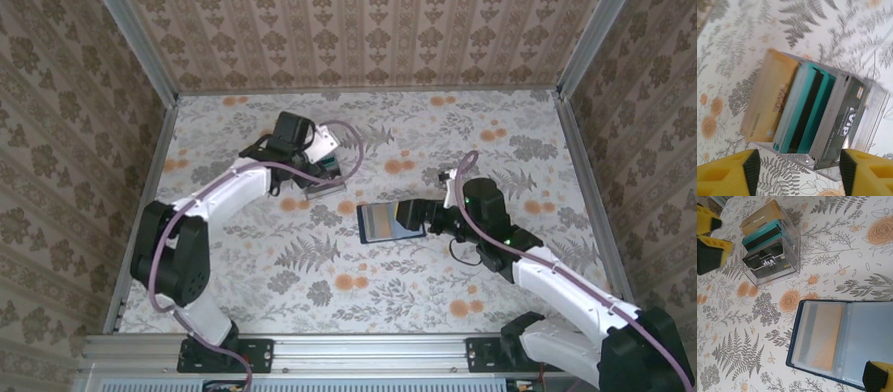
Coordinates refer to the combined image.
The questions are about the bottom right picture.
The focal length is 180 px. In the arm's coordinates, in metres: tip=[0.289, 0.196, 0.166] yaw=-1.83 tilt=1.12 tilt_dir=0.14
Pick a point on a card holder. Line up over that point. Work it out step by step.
Card holder: pixel (873, 335)
Spot straight below the gripper: (862, 389)
Offset right in the image: about 0.029 m
Offset up in the image: about 0.051 m
Image right, in the arm's axes = (cos(yaw), sin(yaw)) = (cos(-1.83), sin(-1.83)) = (-0.256, -0.967)
Image up, in the arm's axes = (-sin(yaw), cos(yaw)) = (0.967, -0.256)
Move = offset right * image right + offset up * image up = 0.029 * (-0.256, -0.967) + 0.051 * (0.967, -0.256) = (0.042, -0.041) m
Goal = tip + move = (0.289, 0.196) + (0.042, -0.041) = (0.331, 0.155) m
Length of the move = sqrt(0.042^2 + (-0.041)^2) = 0.059 m
Already lined up (within 0.02 m)? 0.059 >= 0.02, so no
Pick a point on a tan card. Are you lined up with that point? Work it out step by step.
Tan card: pixel (827, 335)
Spot straight below the gripper: (862, 389)
Offset right in the image: about -0.024 m
Offset up in the image: about 0.066 m
Image right, in the arm's axes = (cos(yaw), sin(yaw)) = (cos(-1.83), sin(-1.83)) = (-0.256, -0.967)
Image up, in the arm's axes = (-sin(yaw), cos(yaw)) = (0.967, -0.256)
Move = offset right * image right + offset up * image up = -0.024 * (-0.256, -0.967) + 0.066 * (0.967, -0.256) = (0.070, 0.006) m
Goal = tip + move = (0.289, 0.196) + (0.070, 0.006) = (0.359, 0.202) m
Length of the move = sqrt(0.070^2 + 0.006^2) = 0.070 m
Lined up (within 0.02 m)? 0.070 >= 0.02, so no
